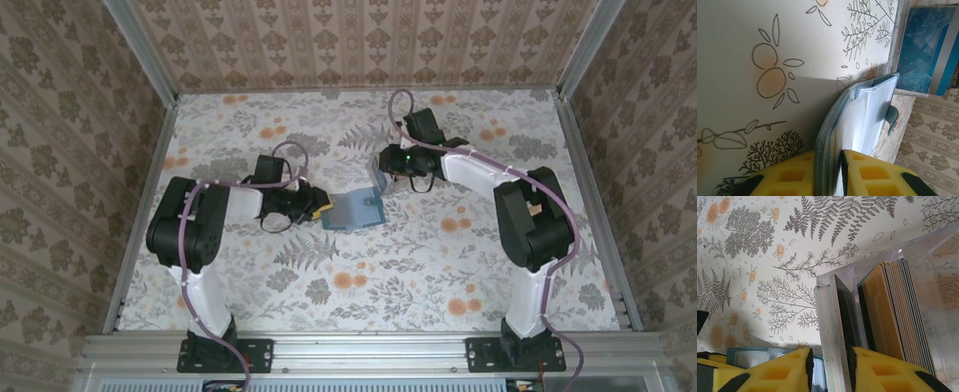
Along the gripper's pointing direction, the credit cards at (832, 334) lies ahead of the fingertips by one centimetre.
